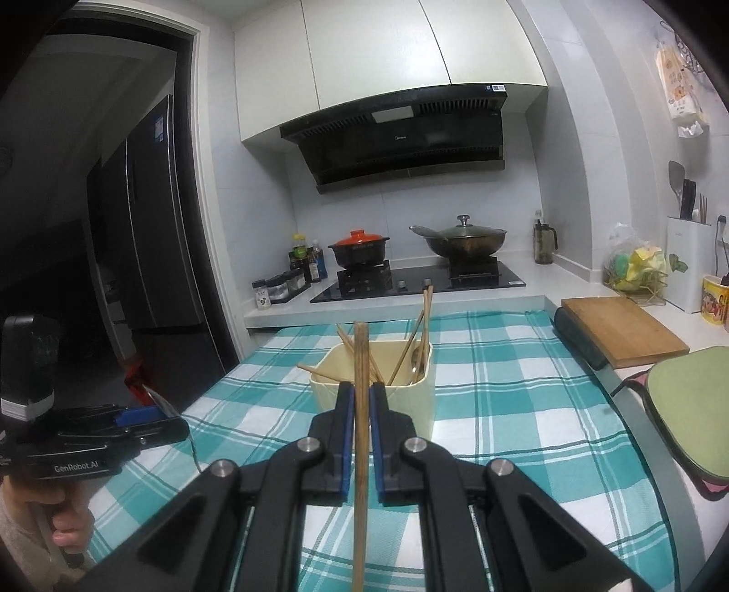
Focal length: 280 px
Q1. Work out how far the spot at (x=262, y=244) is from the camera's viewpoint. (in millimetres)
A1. 1130 millimetres

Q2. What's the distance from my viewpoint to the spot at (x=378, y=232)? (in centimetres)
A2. 132.8 centimetres

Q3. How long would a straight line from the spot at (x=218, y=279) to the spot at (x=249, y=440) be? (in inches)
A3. 25.7 inches

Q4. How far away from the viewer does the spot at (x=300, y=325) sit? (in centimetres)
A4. 93.1 centimetres

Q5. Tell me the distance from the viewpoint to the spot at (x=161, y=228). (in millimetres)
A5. 915 millimetres

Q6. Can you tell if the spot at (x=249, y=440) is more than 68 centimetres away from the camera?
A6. Nope

